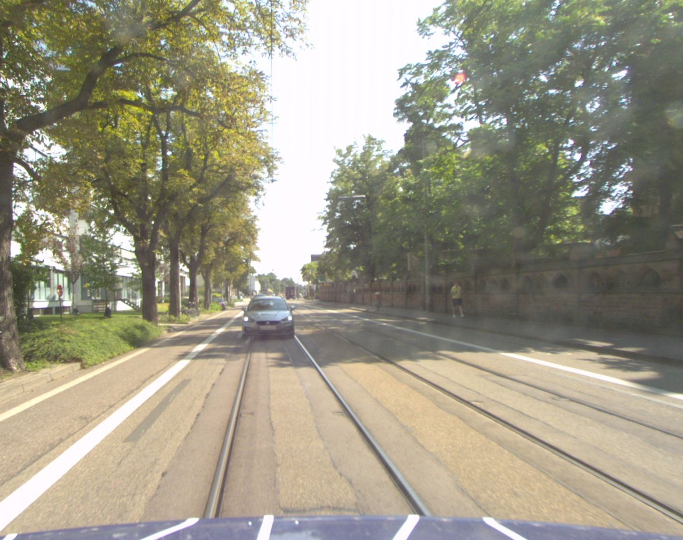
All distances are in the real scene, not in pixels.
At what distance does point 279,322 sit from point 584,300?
398 inches

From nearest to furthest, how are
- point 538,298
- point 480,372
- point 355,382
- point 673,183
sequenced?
1. point 355,382
2. point 480,372
3. point 538,298
4. point 673,183

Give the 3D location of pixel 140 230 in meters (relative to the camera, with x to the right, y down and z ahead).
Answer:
(-8.49, -1.67, 16.87)

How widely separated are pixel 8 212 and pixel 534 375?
1104cm

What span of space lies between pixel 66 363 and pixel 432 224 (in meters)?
18.6

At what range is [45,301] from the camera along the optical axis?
99.1 ft

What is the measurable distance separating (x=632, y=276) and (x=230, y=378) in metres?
12.0

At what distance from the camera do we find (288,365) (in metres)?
9.70

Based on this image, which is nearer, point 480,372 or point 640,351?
point 480,372

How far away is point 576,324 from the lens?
623 inches

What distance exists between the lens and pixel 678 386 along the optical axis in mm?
8248

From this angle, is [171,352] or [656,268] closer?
[171,352]

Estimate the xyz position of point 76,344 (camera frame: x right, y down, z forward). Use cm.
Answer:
(-684, 189, 988)

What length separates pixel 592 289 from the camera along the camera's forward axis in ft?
51.8

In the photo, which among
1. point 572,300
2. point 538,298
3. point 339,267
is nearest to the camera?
point 572,300

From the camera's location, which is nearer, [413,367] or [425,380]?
[425,380]

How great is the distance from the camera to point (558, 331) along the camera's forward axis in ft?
51.8

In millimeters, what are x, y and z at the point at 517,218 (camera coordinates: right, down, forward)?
(8173, -2406, 22886)

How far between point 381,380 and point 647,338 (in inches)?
362

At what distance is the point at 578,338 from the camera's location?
1404cm

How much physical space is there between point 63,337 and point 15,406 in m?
3.85

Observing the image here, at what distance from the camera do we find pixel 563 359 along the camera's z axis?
1112cm

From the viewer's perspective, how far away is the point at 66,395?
269 inches
